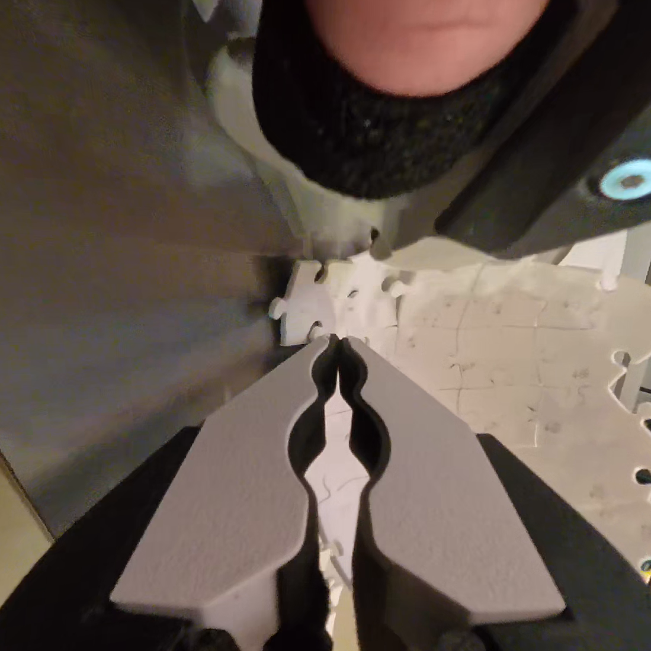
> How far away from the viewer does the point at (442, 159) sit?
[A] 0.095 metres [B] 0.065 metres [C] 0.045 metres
B
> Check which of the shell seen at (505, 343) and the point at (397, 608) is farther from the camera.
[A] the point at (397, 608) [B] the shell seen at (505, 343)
B
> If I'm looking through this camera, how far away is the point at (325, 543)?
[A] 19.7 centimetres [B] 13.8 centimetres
B
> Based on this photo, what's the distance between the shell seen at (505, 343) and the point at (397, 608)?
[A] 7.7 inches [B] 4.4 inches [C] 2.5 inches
B
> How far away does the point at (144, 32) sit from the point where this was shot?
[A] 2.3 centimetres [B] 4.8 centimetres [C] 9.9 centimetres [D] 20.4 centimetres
C
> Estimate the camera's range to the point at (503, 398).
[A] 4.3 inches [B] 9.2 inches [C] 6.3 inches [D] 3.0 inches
C
